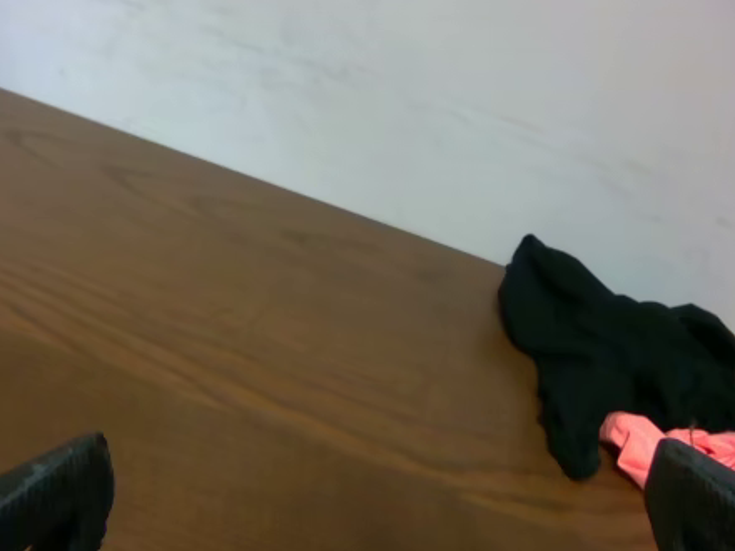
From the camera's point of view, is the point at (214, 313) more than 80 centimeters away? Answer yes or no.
no
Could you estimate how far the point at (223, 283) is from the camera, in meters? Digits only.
0.441
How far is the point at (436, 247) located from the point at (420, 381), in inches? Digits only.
9.6
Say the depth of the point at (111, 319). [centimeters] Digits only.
36.6
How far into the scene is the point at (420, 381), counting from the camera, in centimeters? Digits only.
40.3
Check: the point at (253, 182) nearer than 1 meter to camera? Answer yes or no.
yes
